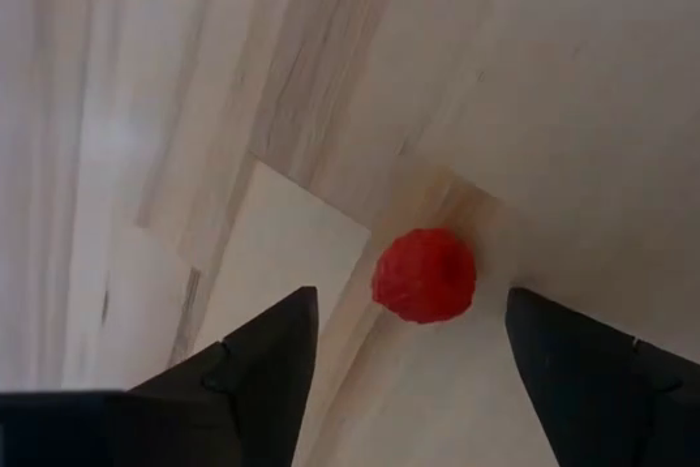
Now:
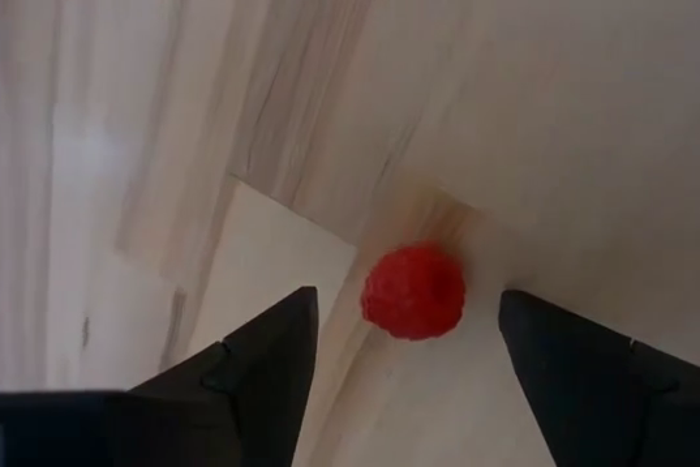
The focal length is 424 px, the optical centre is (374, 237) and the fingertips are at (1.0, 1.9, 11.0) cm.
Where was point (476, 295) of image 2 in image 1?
[487, 281]
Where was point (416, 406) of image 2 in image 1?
[421, 391]
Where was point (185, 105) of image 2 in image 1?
[209, 86]
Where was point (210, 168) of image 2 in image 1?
[231, 148]
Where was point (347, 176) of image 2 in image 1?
[364, 159]
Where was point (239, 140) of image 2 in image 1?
[260, 120]
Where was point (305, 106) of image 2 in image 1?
[326, 89]
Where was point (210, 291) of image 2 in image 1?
[223, 272]
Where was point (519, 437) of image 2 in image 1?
[521, 427]
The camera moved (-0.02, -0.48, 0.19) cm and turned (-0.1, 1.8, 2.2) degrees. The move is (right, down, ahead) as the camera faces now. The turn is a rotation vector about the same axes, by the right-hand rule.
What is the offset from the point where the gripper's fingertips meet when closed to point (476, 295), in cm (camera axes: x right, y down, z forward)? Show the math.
Same point in image 1: (487, 281)
Lens distortion: small
Without the rotation = (487, 281) rotated by (0.1, -1.8, -2.2) degrees = (474, 276)
Parallax in y = 276 - 295 = -19 px
Pixels from centre = 276 - 237 = 39 px
Depth = (focal length * move down - pixels from centre * move ahead) / parallax = (424 * (-0.48) - 39 * 0.19) / (-19) = (-203.52 - 7.41) / (-19) = -210.93 / (-19) = 11.1 cm
Right of the camera = (x - centre x) * depth / focal length = (476 - 374) * 11.1 / 424 = 2.7 cm
Down from the camera = (y - centre y) * depth / focal length = (295 - 237) * 11.1 / 424 = 1.5 cm
Offset = (right, down, depth) - fingertips = (2.7, 1.5, 11.1) - (1.0, 1.9, 11.0) = (1.7, -0.4, 0.1) cm
Would the fingertips close on that exact spot? yes
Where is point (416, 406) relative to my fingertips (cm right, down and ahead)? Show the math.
Same point in image 1: (421, 391)
Lens distortion: small
Without the rotation = (421, 391) rotated by (0.1, -1.8, -2.2) degrees = (413, 388)
Parallax in y = 388 - 406 = -18 px
Pixels from centre = 388 - 237 = 151 px
Depth = (focal length * move down - pixels from centre * move ahead) / parallax = (424 * (-0.48) - 151 * 0.19) / (-18) = (-203.52 - 28.69) / (-18) = -232.21 / (-18) = 12.9 cm
Right of the camera = (x - centre x) * depth / focal length = (416 - 374) * 12.9 / 424 = 1.3 cm
Down from the camera = (y - centre y) * depth / focal length = (406 - 237) * 12.9 / 424 = 5.1 cm
Offset = (right, down, depth) - fingertips = (1.3, 5.1, 12.9) - (1.0, 1.9, 11.0) = (0.3, 3.2, 1.9) cm
Would the fingertips close on that exact spot? no
